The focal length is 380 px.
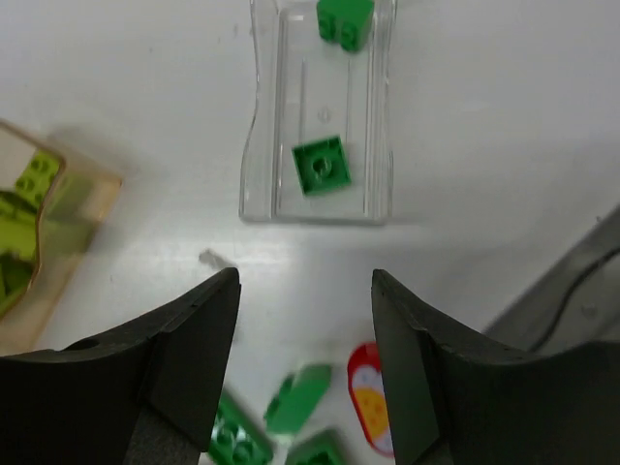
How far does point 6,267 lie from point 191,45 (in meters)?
0.195

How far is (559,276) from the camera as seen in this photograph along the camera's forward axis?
0.820 feet

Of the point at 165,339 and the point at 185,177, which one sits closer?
the point at 165,339

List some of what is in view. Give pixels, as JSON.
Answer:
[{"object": "clear container", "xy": [380, 116]}]

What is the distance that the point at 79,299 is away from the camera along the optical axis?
0.887 feet

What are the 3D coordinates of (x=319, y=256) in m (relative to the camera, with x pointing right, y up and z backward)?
(0.000, -0.018, -0.261)

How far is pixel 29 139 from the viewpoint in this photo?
0.265 metres

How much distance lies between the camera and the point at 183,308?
10.0 cm

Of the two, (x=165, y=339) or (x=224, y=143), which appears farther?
(x=224, y=143)

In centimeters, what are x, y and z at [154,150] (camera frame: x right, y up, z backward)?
(-11.7, 5.6, -27.0)

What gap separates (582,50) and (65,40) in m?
0.365

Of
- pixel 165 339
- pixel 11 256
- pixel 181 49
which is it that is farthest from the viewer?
pixel 181 49

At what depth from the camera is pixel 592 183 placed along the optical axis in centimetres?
25.2

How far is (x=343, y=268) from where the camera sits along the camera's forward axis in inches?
10.23

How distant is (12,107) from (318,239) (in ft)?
0.806

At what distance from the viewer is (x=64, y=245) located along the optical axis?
250 millimetres

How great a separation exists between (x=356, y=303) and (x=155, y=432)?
19.3 cm

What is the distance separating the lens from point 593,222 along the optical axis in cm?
25.1
